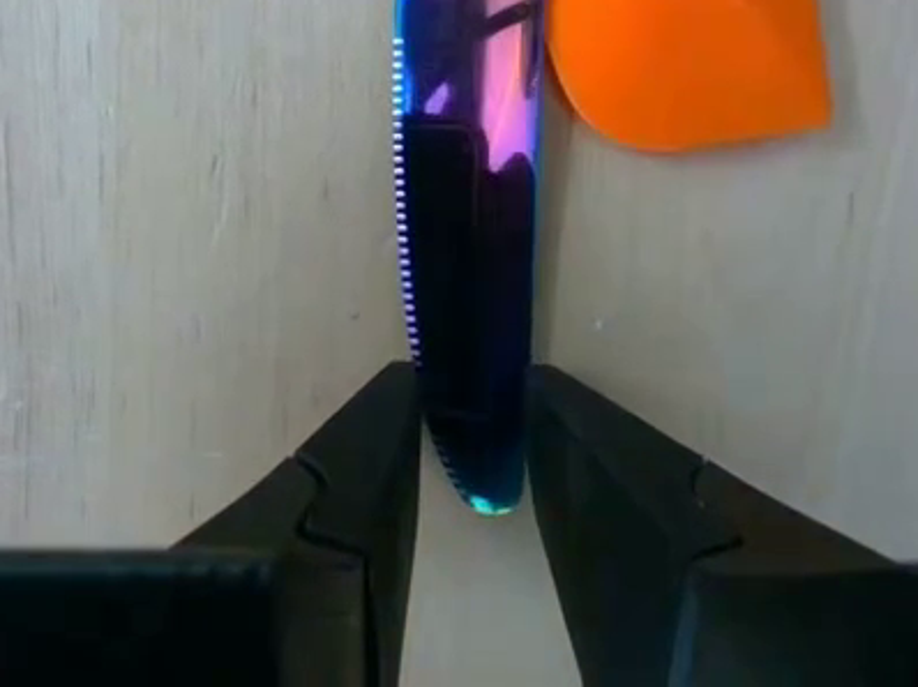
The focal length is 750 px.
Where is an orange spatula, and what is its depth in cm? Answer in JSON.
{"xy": [686, 38], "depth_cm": 10.1}
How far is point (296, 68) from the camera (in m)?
0.104
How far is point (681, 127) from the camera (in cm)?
10.3
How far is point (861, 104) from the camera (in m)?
0.106
